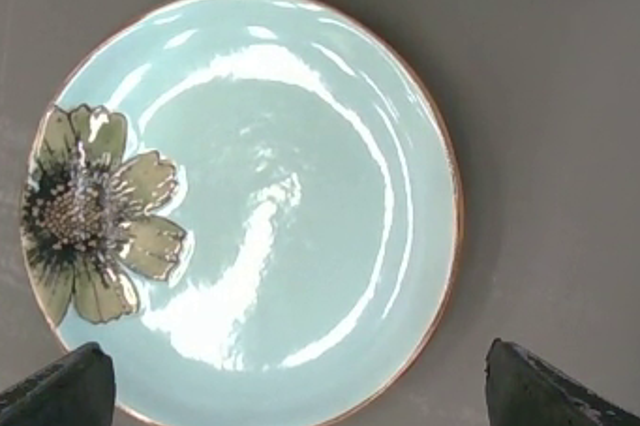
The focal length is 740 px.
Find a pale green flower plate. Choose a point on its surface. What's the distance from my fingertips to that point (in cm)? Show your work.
Where the fingertips would meet: pixel (298, 361), depth ≈ 14.9 cm
Pale green flower plate: pixel (244, 209), depth ≈ 33.5 cm
Forward = object depth - fingertip depth = 33.5 - 14.9 = 18.6 cm
Right of the fingertips ≈ -2.9 cm
Down from the fingertips ≈ -4.4 cm
Straight-line distance = √(forward² + right² + down²) = √(18.6² + (-2.9)² + (-4.4)²) = 19.3 cm
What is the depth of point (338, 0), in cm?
32.8
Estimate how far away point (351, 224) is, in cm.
32.7
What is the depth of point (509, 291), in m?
0.327
